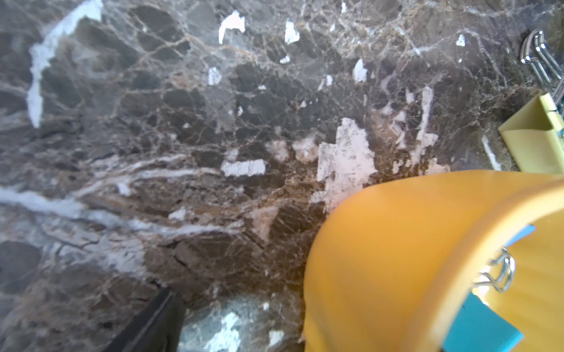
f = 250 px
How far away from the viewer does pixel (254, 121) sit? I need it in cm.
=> Around 9.3 cm.
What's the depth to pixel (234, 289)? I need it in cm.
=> Roughly 10.1 cm.
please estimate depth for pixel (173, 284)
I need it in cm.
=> Maybe 9.2 cm.
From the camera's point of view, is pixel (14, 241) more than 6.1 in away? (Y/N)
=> N.
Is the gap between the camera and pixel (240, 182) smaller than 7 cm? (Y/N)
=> N.
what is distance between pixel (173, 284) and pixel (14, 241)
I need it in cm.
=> That's roughly 4.8 cm.
